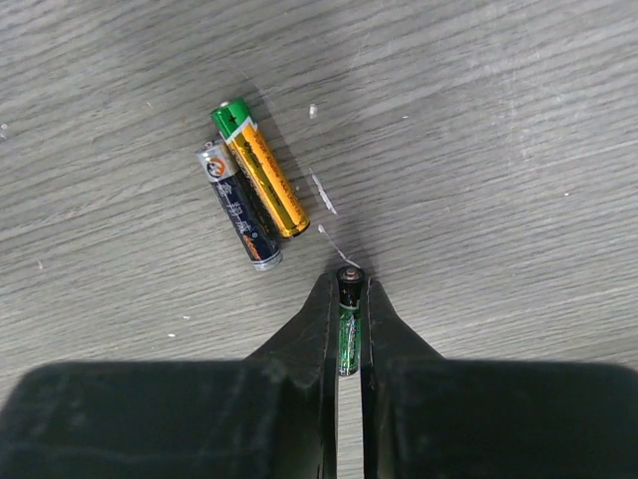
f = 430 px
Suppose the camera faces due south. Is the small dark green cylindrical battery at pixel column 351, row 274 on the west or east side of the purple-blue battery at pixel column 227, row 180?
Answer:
west
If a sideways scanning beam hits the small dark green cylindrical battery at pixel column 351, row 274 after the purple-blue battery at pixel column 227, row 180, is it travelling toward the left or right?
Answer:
right
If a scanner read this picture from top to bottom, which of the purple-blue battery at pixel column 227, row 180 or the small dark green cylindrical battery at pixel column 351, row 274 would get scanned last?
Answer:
the small dark green cylindrical battery
